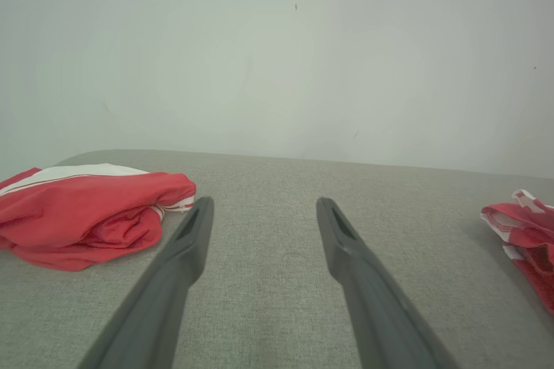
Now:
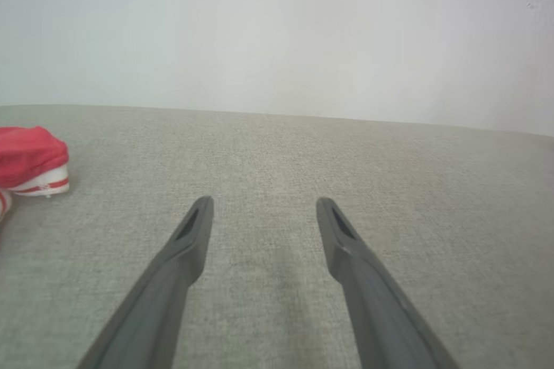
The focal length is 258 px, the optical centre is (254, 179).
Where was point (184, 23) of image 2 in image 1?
[243, 90]
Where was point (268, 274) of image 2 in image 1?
[306, 259]
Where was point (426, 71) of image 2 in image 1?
[441, 122]
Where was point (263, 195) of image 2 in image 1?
[302, 218]
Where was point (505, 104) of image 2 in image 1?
[521, 149]
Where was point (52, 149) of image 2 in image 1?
[190, 186]
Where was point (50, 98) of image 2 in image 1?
[140, 141]
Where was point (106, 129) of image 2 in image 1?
[199, 171]
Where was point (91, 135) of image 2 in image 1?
[191, 175]
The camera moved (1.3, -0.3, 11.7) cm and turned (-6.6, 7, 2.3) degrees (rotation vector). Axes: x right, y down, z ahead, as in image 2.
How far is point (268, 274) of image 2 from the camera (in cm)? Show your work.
Match in image 1: (306, 259)
Lens distortion: small
Corrected for the turn = (306, 259) rotated by (6.6, -7, -2.3) degrees = (275, 225)
Disparity in y = 225 - 274 = -49 px
Pixels from centre = 225 - 179 = 46 px
Depth = (focal length * move down - pixels from centre * move ahead) / disparity = (258 * (-0.3) - 46 * 11.7) / (-49) = (-77.4 - 538.2) / (-49) = -615.6 / (-49) = 12.6 cm
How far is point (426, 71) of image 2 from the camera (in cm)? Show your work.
Match in image 1: (441, 122)
Lens distortion: small
Corrected for the turn = (441, 122) rotated by (6.6, -7, -2.3) degrees = (399, 89)
Disparity in x = 399 - 426 = -27 px
Pixels from centre = 399 - 254 = 145 px
Depth = (focal length * move right - pixels from centre * move ahead) / disparity = (258 * 1.3 - 145 * 11.7) / (-27) = (335.4 - 1696.5) / (-27) = -1361.1 / (-27) = 50.4 cm
